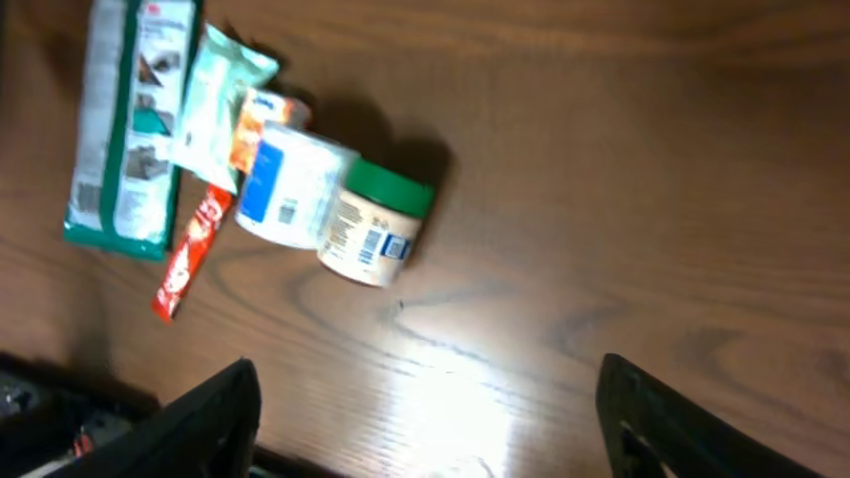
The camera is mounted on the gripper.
For an arm entering from the right edge of the camera's view, which of the pale green wipes pack near <231, 68> or the jar near <381, 205> is first in line?
the jar
If the image were flipped left-to-right, on which side of the pale green wipes pack near <231, 68> would the jar near <381, 205> be, right or left?
left
